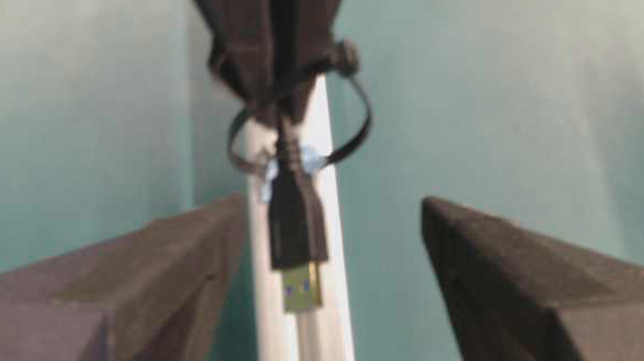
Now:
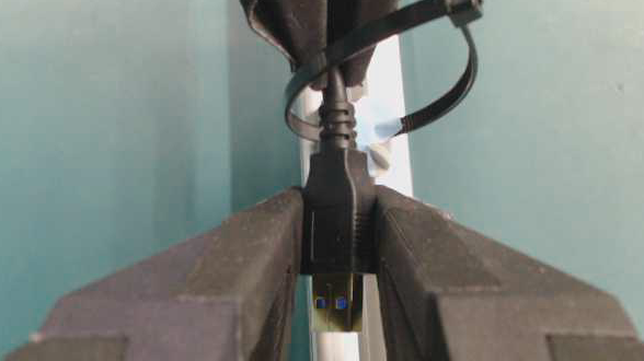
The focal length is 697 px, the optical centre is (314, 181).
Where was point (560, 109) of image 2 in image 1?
[466, 147]
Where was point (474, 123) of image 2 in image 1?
[396, 160]
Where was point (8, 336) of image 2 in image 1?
hidden
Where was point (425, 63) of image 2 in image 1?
[354, 114]
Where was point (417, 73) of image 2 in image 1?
[348, 122]
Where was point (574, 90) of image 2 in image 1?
[477, 131]
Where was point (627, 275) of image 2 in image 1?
hidden
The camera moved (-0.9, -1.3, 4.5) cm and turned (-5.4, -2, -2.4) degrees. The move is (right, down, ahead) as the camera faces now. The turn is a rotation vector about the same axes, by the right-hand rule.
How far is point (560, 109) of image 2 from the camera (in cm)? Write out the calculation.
Same point in image 1: (466, 147)
Lens distortion: small
Without the rotation = (466, 147) rotated by (5.4, 2, 2.4) degrees = (496, 87)
Shift in x = 496 − 560 = -64 px
Pixels from centre = 496 − 314 = 182 px
Depth = (focal length × move right − pixels from centre × move ahead) / shift = (697 × (-0.9) − 182 × 4.5) / (-64) = (-627.3 − 819) / (-64) = -1446.3 / (-64) = 22.6 cm
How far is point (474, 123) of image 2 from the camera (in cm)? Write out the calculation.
Same point in image 1: (396, 160)
Lens distortion: small
Without the rotation = (396, 160) rotated by (5.4, 2, 2.4) degrees = (424, 98)
Shift in x = 424 − 474 = -50 px
Pixels from centre = 424 − 314 = 110 px
Depth = (focal length × move right − pixels from centre × move ahead) / shift = (697 × (-0.9) − 110 × 4.5) / (-50) = (-627.3 − 495) / (-50) = -1122.3 / (-50) = 22.4 cm
